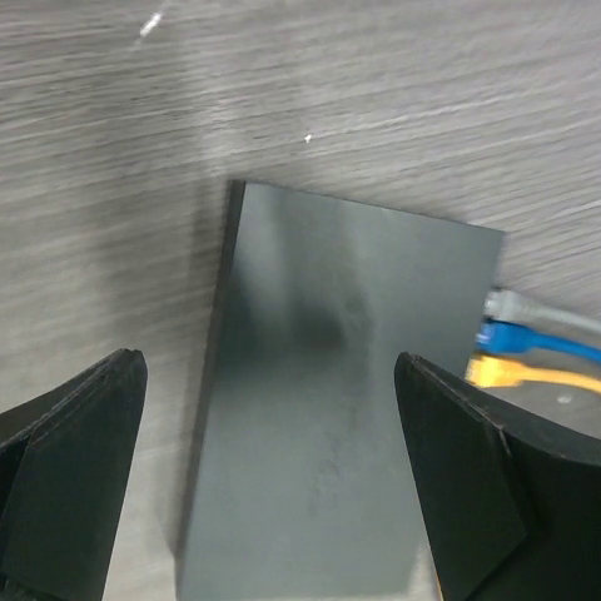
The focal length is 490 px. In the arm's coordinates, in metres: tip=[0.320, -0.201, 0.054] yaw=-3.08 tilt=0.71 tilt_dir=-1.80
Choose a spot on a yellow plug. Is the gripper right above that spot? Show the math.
Yellow plug: at (487, 372)
Where the gripper would land: (259, 348)
Gap right in the picture ≈ 0.096 m
Gap up in the picture ≈ -0.019 m
Picture right, in the arm's axes = (cos(yaw), sin(yaw)) = (cos(-3.08), sin(-3.08)) = (-0.998, -0.062)
Picture up, in the arm's axes = (-sin(yaw), cos(yaw)) = (0.062, -0.998)
Move = gap right * picture right + gap up * picture up = 0.096 * (-0.998, -0.062) + (-0.019) * (0.062, -0.998) = (-0.097, 0.013) m
New position = tip + move = (0.320, -0.201) + (-0.097, 0.013) = (0.223, -0.188) m
Length of the move = sqrt((-0.097)^2 + 0.013^2) = 0.098 m
Lined up (within 0.02 m)? 0.098 >= 0.02, so no
